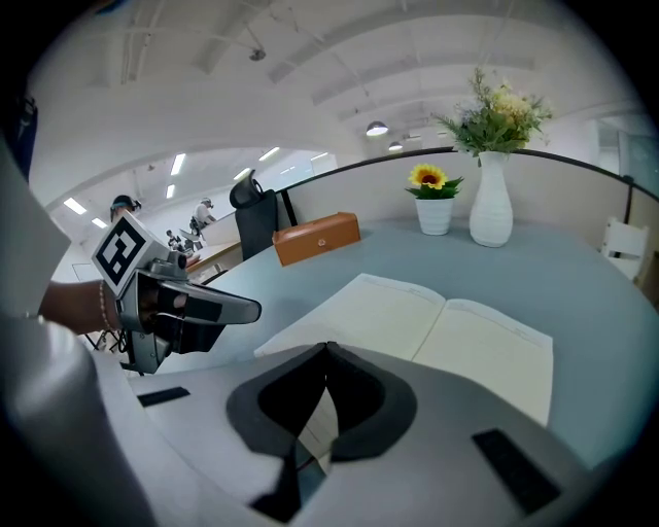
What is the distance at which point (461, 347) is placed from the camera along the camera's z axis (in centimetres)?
11.5

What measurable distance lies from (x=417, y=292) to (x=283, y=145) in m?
3.740

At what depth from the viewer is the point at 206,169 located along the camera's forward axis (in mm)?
3163

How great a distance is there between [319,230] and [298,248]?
0.254 ft

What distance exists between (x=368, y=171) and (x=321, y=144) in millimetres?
4039

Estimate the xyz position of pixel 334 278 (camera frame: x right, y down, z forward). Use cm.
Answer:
(1.2, 2.3, 30.4)

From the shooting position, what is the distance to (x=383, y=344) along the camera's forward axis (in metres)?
0.155

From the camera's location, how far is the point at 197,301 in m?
0.119

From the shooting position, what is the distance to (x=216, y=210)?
12.892 feet

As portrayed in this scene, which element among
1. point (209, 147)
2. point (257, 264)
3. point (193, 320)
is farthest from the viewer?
point (209, 147)

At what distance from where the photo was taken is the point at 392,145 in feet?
14.872

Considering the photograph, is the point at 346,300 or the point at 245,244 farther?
the point at 245,244

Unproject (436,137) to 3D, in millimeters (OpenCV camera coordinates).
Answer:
(3723, -4463, 3786)

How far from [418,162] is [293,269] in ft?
1.871

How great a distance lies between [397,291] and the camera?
0.729 ft

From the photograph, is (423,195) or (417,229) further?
(417,229)

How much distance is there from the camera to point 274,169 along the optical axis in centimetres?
429.9

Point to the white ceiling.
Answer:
[310, 53]
